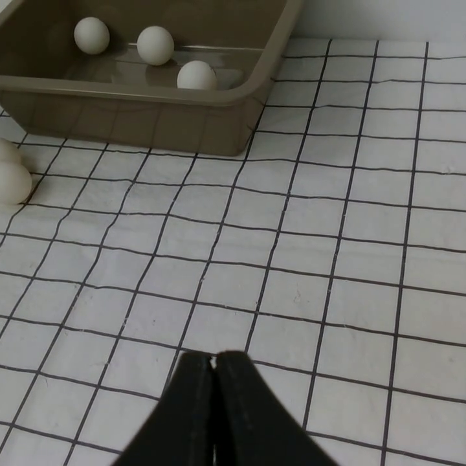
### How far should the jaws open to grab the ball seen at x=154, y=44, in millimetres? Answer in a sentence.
The estimated width of the ball seen at x=154, y=44 is 40 mm.

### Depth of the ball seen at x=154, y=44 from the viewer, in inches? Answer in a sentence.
The ball seen at x=154, y=44 has a depth from the camera of 25.0 in.

